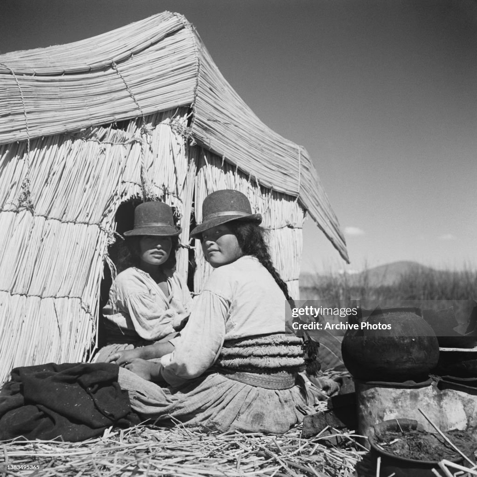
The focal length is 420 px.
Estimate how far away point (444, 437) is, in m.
1.953
